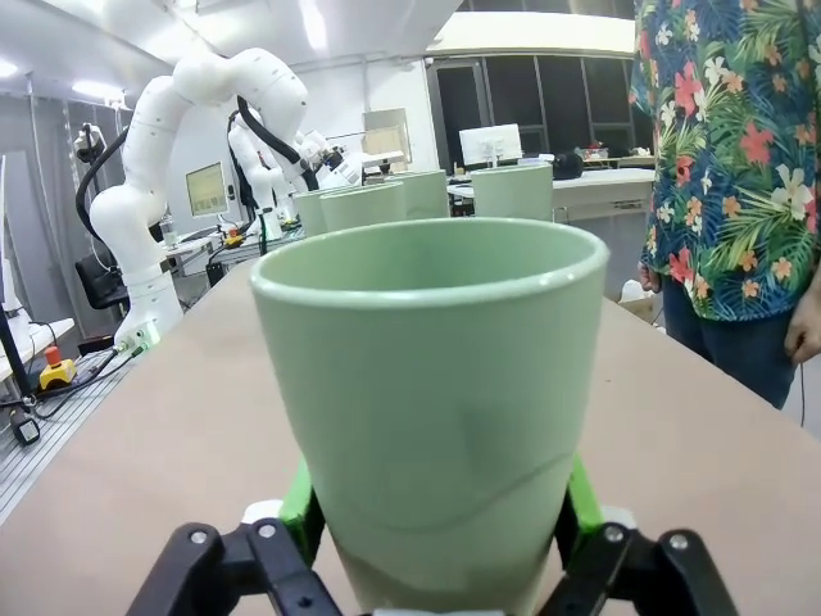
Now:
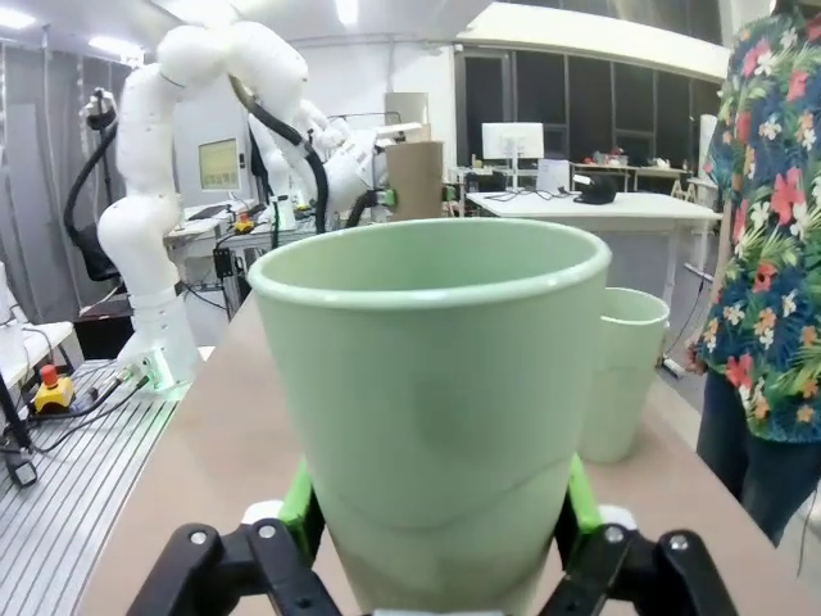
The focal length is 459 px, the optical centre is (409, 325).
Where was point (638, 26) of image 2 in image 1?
[602, 18]
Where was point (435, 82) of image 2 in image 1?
[411, 97]
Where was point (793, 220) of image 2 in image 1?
[696, 108]
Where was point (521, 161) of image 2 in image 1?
[501, 163]
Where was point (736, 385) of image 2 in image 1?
[682, 281]
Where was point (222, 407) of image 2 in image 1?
[198, 331]
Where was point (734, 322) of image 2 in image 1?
[667, 220]
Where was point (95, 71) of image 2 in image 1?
[80, 114]
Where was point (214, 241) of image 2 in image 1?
[207, 257]
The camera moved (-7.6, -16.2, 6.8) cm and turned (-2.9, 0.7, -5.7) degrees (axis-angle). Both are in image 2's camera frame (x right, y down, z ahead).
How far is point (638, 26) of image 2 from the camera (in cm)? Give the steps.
In image 1: (602, 18)
Lens distortion: too large to triangulate
Depth by eye ≈ 480.7 cm
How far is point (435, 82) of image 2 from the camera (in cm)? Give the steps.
In image 1: (411, 97)
Lens distortion: too large to triangulate
Depth by eye ≈ 554.4 cm
